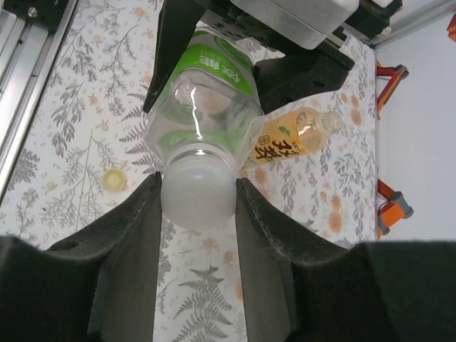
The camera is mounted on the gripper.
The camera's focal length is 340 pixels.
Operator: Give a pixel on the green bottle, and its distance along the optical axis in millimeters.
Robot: (x=207, y=99), 181 mm
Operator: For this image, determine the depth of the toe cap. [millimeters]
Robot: I can't tell, because I don't see any toe cap.
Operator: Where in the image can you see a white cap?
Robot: (x=198, y=188)
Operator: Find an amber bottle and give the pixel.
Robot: (x=294, y=135)
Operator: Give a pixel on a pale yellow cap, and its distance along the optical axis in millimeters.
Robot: (x=112, y=181), 476 mm
